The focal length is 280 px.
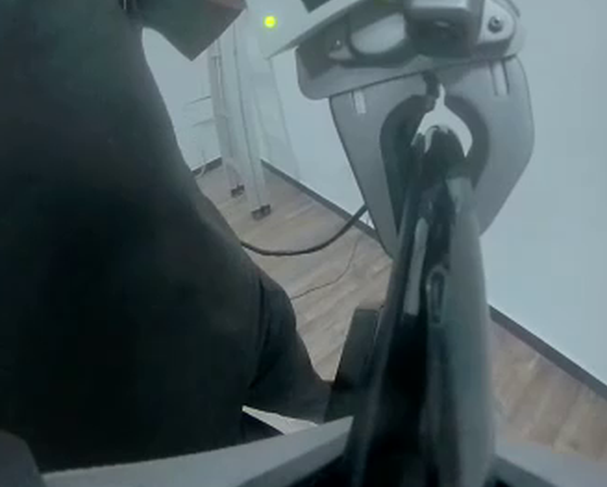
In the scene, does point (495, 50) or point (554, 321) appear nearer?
point (495, 50)

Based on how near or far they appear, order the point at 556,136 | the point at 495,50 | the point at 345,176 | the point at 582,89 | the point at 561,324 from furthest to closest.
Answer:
the point at 345,176
the point at 561,324
the point at 556,136
the point at 582,89
the point at 495,50

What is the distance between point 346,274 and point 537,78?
1.078 meters

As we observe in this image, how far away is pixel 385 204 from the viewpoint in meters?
0.144

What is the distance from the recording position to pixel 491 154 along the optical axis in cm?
10.4

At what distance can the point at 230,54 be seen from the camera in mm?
1665

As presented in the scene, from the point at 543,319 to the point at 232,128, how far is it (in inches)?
81.99

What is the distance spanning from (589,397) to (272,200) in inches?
81.13

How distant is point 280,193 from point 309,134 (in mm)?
563

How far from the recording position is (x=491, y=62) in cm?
9.2

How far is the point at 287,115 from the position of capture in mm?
1698

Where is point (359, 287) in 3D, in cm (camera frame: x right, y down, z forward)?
(24.8, 20.0, 124.3)

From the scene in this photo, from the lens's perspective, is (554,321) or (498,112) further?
(554,321)

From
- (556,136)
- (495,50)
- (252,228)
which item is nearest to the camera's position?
(495,50)

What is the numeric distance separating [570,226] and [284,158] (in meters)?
1.759

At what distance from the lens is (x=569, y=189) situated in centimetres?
50.4

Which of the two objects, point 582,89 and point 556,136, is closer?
point 582,89

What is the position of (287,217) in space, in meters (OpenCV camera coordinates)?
(-0.099, -0.159, 1.792)

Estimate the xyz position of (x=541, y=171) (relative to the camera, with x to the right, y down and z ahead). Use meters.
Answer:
(0.614, -0.222, 0.563)

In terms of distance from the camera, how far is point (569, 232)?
543mm

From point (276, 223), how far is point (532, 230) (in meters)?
1.416

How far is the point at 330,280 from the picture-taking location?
133.8 cm

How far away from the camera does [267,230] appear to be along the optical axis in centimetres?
176.6
